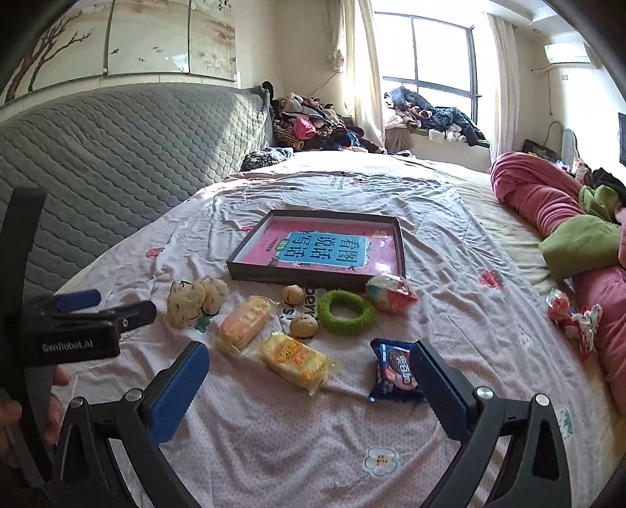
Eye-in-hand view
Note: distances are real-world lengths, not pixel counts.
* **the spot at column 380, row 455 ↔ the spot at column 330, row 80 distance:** 2.94 m.
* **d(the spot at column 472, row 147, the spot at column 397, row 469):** 3.14 m.
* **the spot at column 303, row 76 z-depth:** 2.04 m.
